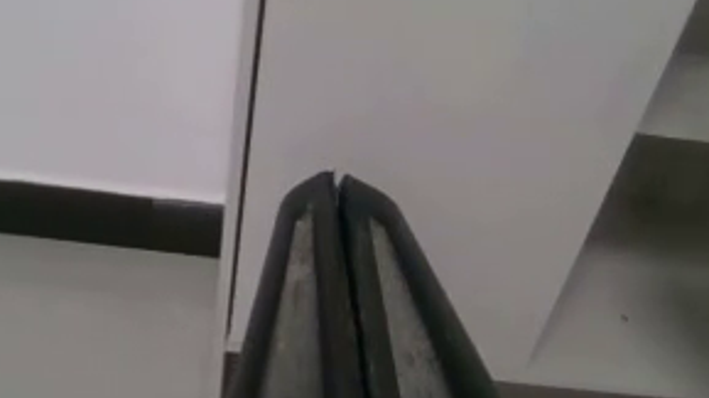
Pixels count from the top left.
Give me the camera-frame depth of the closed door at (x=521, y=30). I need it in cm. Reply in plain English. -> The estimated depth of the closed door at (x=521, y=30) from the camera is 41.6cm.
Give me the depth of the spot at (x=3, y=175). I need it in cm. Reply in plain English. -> The estimated depth of the spot at (x=3, y=175) from the camera is 69.9cm.
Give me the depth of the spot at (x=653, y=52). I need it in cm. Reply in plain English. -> The estimated depth of the spot at (x=653, y=52) from the camera is 42.5cm.
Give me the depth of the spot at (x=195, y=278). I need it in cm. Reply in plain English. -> The estimated depth of the spot at (x=195, y=278) from the camera is 72.2cm.
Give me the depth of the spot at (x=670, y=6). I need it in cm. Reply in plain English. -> The estimated depth of the spot at (x=670, y=6) from the camera is 41.3cm.
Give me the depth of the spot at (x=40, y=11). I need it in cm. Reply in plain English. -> The estimated depth of the spot at (x=40, y=11) from the camera is 62.2cm.
